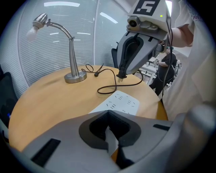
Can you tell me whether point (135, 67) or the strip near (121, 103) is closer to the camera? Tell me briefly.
Of point (135, 67) and the strip near (121, 103), the shallower in depth is point (135, 67).
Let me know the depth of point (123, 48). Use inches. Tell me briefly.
The camera sees point (123, 48) at a depth of 4.4 inches.
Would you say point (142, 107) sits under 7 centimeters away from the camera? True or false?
false
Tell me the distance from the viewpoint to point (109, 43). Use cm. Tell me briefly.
The estimated depth of point (109, 43) from the camera is 87.6 centimeters.
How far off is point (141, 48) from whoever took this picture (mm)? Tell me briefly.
In camera coordinates, point (141, 48) has a depth of 79 millimeters.
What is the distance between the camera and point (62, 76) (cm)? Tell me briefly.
Looking through the camera, point (62, 76) is about 33.4 centimeters away.
